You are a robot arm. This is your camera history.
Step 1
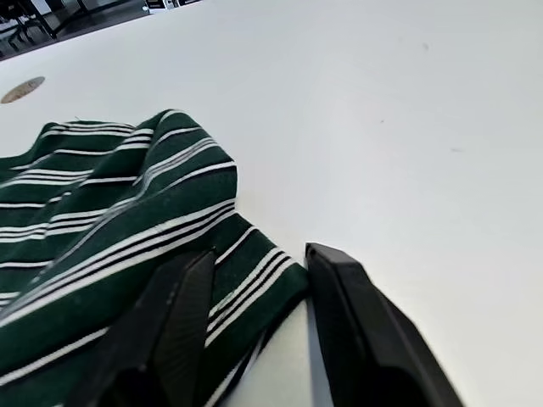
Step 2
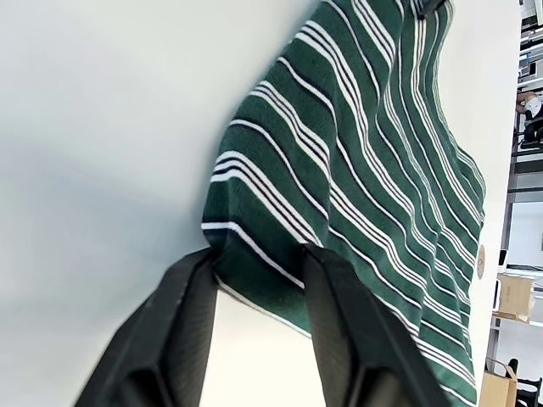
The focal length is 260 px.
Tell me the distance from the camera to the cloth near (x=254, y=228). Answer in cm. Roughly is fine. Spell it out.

ten centimetres

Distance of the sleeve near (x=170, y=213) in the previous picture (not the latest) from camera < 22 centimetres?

yes

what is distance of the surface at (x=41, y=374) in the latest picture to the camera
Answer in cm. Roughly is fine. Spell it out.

eight centimetres

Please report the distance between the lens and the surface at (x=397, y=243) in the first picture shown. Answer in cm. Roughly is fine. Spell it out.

ten centimetres

